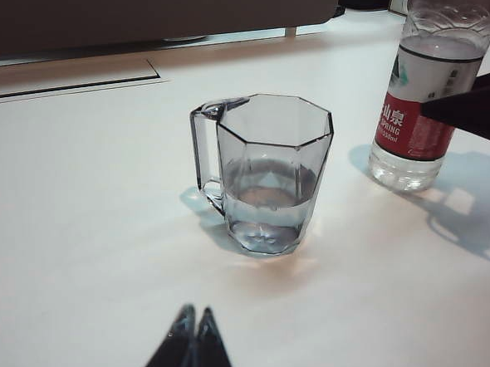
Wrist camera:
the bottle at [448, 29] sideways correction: Right: 0.163 meters.
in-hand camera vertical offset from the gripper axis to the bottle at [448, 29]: Up: 0.036 meters.
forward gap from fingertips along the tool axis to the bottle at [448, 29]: 0.229 meters.
